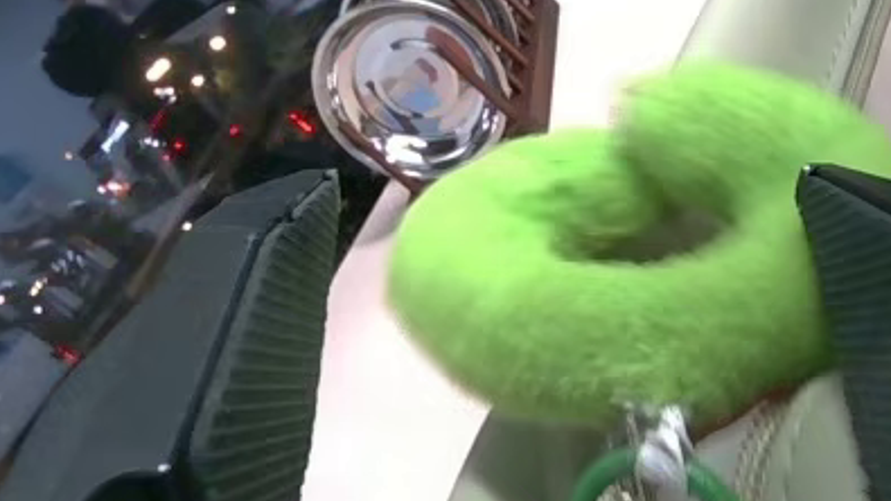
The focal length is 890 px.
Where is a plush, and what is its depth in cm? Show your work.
Location: (585, 271)
Endpoints: (602, 129), (731, 412)
Apparent size = sqrt((731 - 602)^2 + (412 - 129)^2) = 311 px
Actual size: about 3.9 cm
Depth = focal length * actual size / apparent size = 890 * 3.9 / 311 = 11.2 cm
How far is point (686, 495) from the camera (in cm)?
10.5
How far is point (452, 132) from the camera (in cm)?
63.8
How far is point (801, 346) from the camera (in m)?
0.098
